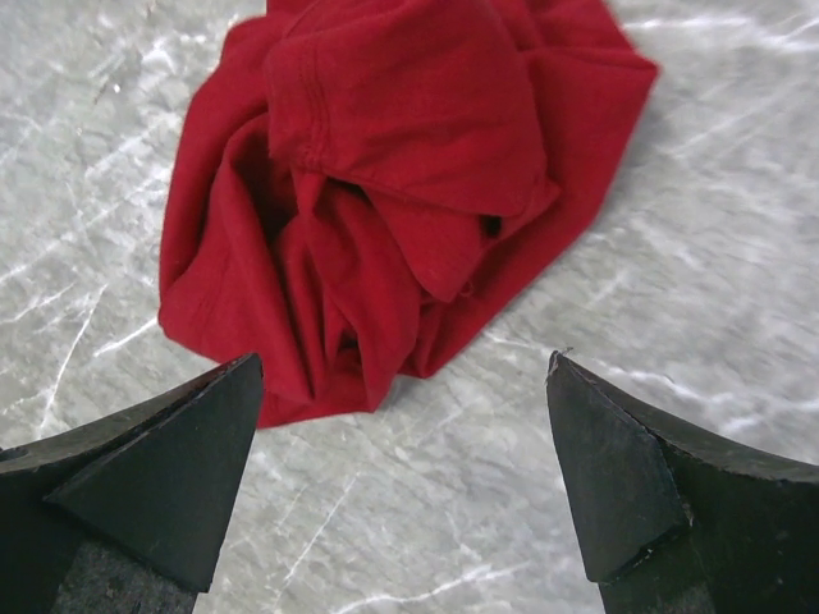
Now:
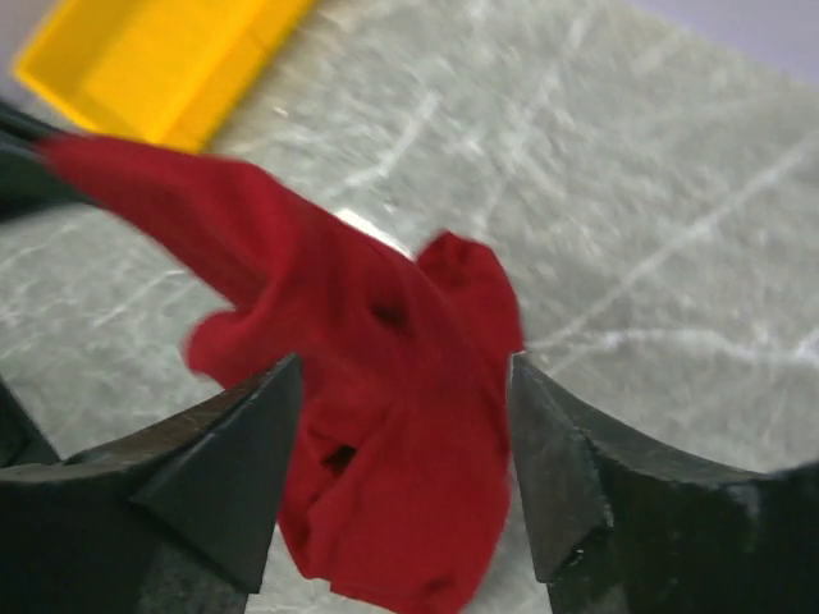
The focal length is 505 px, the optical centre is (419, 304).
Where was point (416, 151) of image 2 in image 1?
out of view
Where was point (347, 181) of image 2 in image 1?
out of view
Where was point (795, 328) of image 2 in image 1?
out of view
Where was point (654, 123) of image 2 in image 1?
out of view
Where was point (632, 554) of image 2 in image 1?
on the gripper
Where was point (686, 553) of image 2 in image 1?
on the gripper
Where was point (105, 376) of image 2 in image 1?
out of view
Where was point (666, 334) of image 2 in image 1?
[664, 24]
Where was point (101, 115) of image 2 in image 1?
out of view
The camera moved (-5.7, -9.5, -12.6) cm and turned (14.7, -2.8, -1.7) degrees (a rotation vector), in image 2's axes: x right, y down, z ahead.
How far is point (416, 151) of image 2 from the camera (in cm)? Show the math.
Same point in image 1: out of view, so can't triangulate
Depth ≈ 49.0 cm
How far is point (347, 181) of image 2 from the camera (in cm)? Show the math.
Same point in image 1: out of view, so can't triangulate
Depth ≈ 50.3 cm
